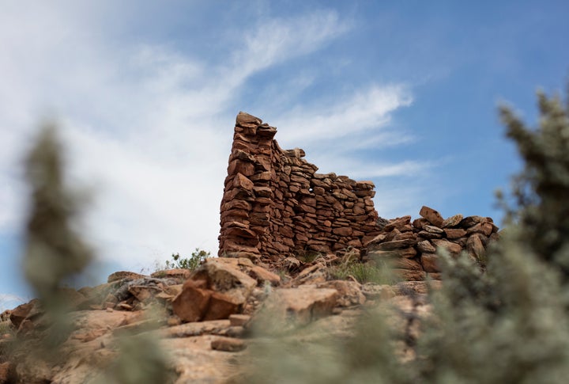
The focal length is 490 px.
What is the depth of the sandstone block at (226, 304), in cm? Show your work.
Opposite edges: (208, 304), (245, 302)
Physical size ≈ 35.4 cm
Size in pixels = √((245 − 208)² + (304 − 302)²) = 37 px
Distance from the camera = focal length × physical size / size in pixels = 490 × 35.4 / 37 = 468.8 cm
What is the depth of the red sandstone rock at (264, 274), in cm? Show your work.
Opposite edges: (249, 269), (280, 283)
Physical size ≈ 38.6 cm
Size in pixels = √((280 − 249)² + (283 − 269)²) = 34 px
Distance from the camera = focal length × physical size / size in pixels = 490 × 38.6 / 34 = 556.3 cm
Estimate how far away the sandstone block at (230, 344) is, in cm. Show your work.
Opposite edges: (210, 342), (246, 346)
Physical size ≈ 28.5 cm
Size in pixels = √((246 − 210)² + (346 − 342)²) = 36 px
Distance from the camera = focal length × physical size / size in pixels = 490 × 28.5 / 36 = 387.9 cm
